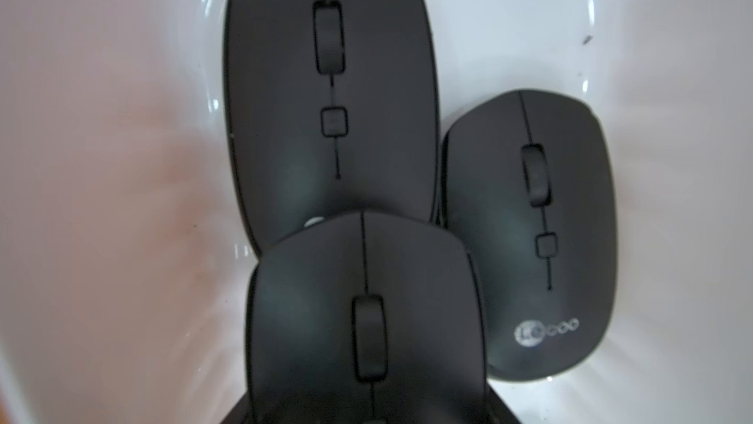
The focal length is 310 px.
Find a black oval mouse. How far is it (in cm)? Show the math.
Location: (528, 183)
Opposite edges: (512, 92), (553, 374)
Apparent size = √((553 − 512)² + (374 − 92)²) = 285 px
Physical size ≈ 8.4 cm
Depth = focal length × physical size / apparent size = 310 × 8.4 / 285 = 9.1 cm
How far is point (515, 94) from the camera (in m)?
0.087
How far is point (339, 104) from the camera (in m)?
0.075
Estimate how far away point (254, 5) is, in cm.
7.4
